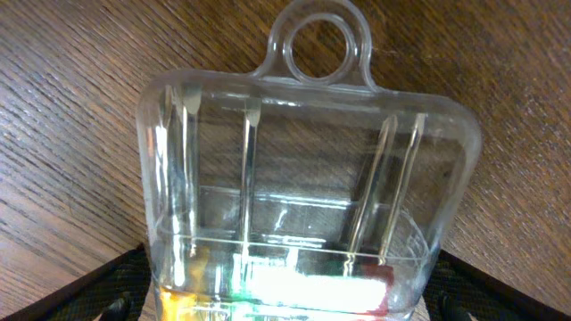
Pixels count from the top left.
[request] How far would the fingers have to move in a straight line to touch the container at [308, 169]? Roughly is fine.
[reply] The fingertips are 36 mm from the container.
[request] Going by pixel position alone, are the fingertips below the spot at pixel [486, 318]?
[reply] No.
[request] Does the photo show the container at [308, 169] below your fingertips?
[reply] No.
